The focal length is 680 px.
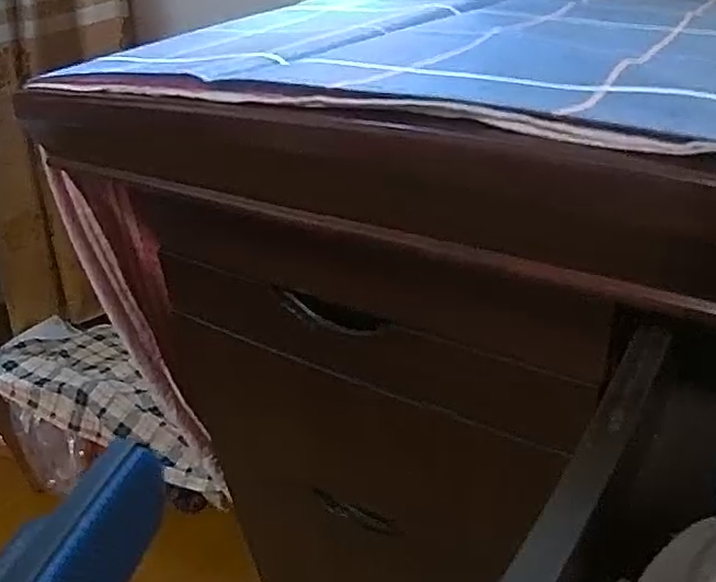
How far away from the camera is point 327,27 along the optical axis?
1.340ft

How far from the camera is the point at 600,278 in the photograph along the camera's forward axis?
21.7 centimetres

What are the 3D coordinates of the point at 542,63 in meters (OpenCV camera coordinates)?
(0.081, -0.101, 0.278)

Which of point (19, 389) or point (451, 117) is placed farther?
point (19, 389)

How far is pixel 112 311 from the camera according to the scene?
52.0cm

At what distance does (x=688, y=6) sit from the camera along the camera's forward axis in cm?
47.7

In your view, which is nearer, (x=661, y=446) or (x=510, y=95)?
(x=510, y=95)

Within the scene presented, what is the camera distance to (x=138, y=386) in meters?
1.031

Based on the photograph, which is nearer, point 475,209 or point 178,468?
point 475,209

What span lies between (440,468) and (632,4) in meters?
0.386

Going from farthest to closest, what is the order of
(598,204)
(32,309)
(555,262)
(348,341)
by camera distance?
1. (32,309)
2. (348,341)
3. (555,262)
4. (598,204)

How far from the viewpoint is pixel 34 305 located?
1.399 meters

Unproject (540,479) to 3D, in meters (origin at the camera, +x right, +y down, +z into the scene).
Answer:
(0.093, 0.099, 0.332)

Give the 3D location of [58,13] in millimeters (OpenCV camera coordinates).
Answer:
(-606, -531, 1154)

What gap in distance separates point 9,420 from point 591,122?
1106 mm

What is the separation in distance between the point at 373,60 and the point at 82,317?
1265 mm

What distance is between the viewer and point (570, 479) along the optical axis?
6.81 inches

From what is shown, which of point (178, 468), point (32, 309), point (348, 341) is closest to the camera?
point (348, 341)

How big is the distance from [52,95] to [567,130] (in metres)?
0.306

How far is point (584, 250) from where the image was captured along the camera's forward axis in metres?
0.213

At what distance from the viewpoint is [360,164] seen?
0.246 metres

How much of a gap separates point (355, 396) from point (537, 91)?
215mm

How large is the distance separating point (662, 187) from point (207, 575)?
89.6 centimetres
